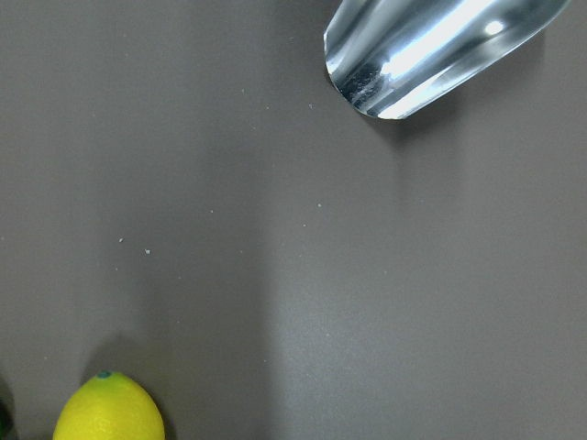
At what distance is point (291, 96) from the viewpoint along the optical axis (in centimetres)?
27.1

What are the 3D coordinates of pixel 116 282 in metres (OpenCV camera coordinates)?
(-0.123, 0.044, 0.292)

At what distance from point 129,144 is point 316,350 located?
0.187m

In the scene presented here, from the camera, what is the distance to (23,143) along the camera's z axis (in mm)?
284

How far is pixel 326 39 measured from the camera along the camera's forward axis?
25.5 cm

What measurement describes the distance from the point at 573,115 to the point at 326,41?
0.161 m

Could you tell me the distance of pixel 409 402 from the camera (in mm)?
292

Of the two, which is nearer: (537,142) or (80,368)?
(537,142)

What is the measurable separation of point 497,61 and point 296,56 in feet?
0.408

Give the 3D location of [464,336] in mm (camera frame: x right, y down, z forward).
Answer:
(114, 79, 284)

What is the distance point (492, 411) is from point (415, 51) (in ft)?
0.793

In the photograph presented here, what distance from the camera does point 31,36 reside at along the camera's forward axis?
275 millimetres

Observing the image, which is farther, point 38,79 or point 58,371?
point 58,371

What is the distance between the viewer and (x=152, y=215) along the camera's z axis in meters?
0.285

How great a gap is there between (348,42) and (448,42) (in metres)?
0.057

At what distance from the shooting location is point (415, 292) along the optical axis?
0.926 ft

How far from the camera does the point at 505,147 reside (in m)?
0.268

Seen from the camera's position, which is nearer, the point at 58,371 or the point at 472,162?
the point at 472,162

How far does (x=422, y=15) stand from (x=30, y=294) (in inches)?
12.32

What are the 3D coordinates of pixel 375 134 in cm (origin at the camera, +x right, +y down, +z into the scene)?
(5.2, -5.4, 27.1)

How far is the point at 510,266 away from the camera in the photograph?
0.277 metres
